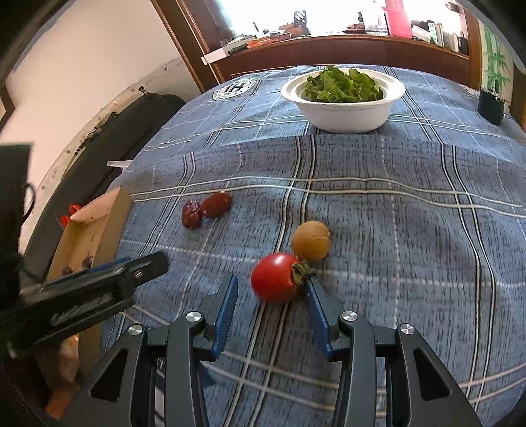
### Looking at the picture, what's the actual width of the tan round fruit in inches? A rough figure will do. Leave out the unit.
1

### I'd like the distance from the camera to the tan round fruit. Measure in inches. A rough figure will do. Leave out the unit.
5

